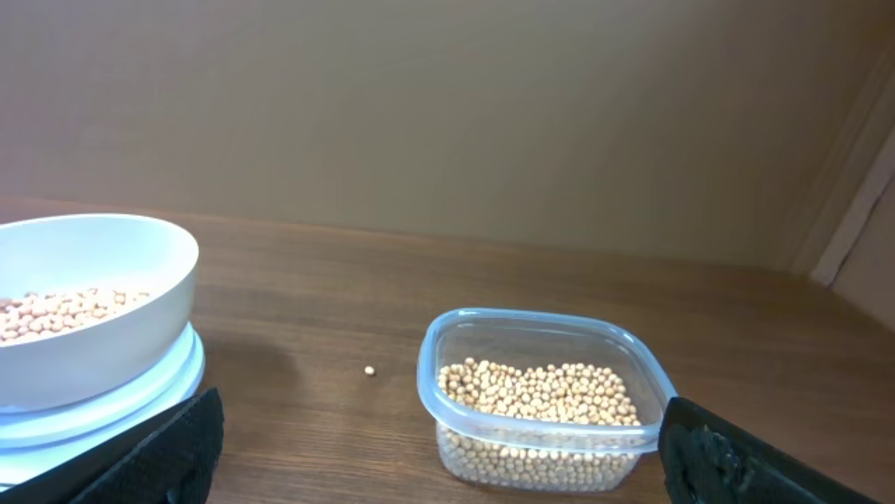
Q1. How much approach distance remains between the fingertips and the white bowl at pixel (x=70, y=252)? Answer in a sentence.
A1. The approach depth from the fingertips to the white bowl is about 24 centimeters.

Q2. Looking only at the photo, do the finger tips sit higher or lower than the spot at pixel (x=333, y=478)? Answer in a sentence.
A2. The finger tips are higher in the photo.

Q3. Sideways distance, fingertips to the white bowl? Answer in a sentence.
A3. The sideways correction needed to align the end effector with the white bowl is 29 centimeters to the left.

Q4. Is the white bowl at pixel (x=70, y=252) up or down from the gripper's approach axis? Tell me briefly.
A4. Go down.

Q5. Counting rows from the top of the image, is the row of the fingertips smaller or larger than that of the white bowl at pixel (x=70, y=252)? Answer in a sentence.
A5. The row number is larger for the fingertips.

